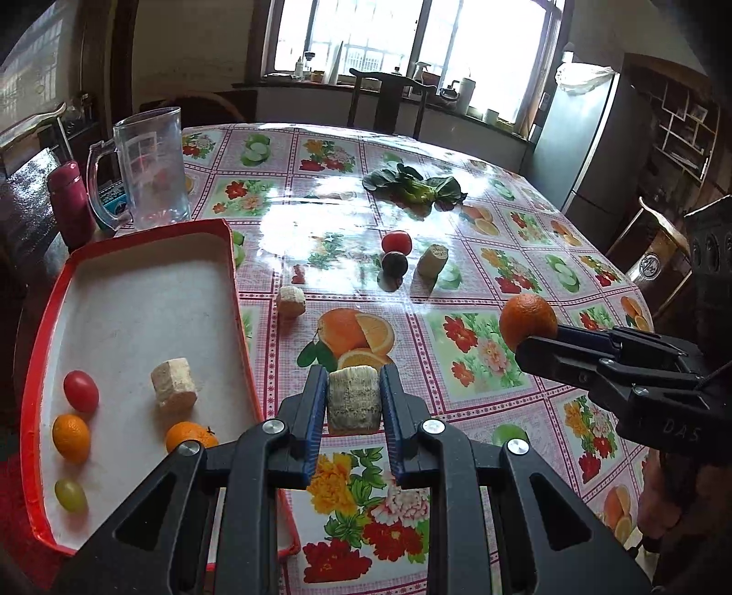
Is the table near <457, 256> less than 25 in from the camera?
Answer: Yes.
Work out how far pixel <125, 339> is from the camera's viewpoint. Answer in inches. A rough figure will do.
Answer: Somewhere near 7 in.
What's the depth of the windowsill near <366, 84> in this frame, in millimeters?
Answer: Maybe 1195 mm.
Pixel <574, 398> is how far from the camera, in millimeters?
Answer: Estimated at 219 mm.
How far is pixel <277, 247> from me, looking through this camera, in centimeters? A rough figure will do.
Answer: Around 30 cm.
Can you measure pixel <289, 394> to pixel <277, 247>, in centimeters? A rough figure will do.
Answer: About 17 cm, straight-line.
